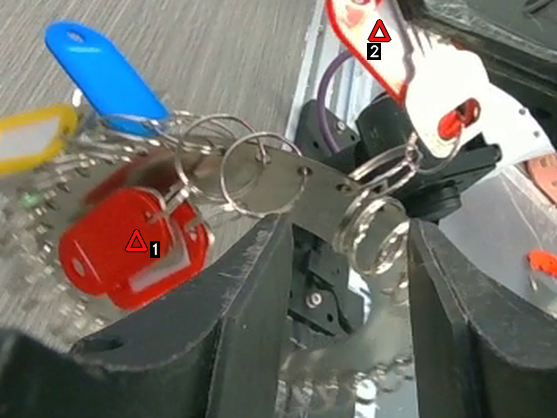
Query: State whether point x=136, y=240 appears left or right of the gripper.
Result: Left
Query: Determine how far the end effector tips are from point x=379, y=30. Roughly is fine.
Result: 5 centimeters
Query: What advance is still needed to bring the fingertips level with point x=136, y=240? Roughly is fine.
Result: 1 centimeter
